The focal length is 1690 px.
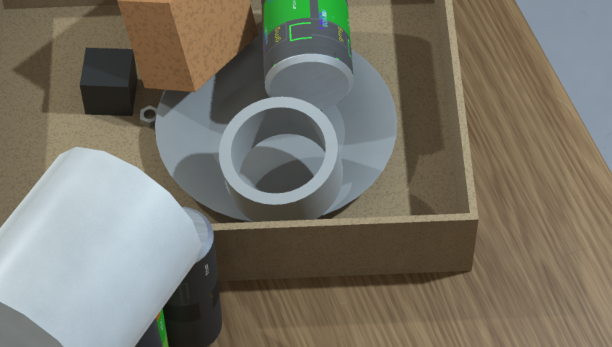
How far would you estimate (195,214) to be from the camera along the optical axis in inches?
48.67

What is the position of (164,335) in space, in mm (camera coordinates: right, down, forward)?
(-106, 121, 1267)

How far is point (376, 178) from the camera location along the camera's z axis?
4.560ft

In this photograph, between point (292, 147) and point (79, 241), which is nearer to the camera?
point (79, 241)

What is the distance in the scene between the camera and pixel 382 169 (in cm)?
139.5

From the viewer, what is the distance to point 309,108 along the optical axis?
4.431ft

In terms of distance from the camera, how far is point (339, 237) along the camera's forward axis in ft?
4.312

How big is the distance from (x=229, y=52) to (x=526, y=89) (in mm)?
262

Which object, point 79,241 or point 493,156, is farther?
point 493,156

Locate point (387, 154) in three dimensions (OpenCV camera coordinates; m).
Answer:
(0.068, -0.016, 1.404)

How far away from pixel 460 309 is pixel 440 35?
265 mm

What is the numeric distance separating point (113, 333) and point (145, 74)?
1.694ft

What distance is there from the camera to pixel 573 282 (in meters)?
1.357

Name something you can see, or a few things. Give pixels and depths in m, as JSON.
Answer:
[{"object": "cube", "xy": [108, 82], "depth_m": 1.422}]

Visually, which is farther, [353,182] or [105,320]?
[353,182]

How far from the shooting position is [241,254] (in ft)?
4.357

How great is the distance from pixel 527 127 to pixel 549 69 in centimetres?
6.7

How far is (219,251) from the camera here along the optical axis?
132.3 cm
